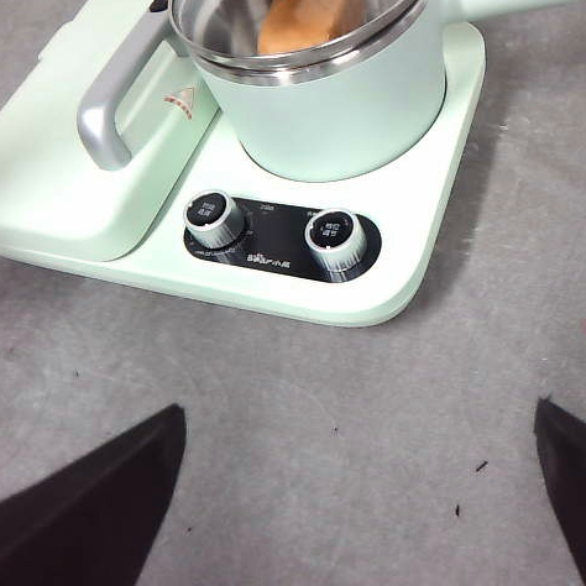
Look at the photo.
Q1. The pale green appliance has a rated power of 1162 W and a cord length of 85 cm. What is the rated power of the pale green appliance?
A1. The pale green appliance has a rated power of 1162 W.

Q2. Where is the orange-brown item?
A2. Inside the pot

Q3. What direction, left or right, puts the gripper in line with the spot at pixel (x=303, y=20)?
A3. I'd say left.

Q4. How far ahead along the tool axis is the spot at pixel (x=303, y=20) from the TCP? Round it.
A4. Estimated 0.25 m.

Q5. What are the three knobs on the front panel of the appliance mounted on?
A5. There are only two knobs, on a black panel.

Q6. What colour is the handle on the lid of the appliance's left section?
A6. Silver-grey

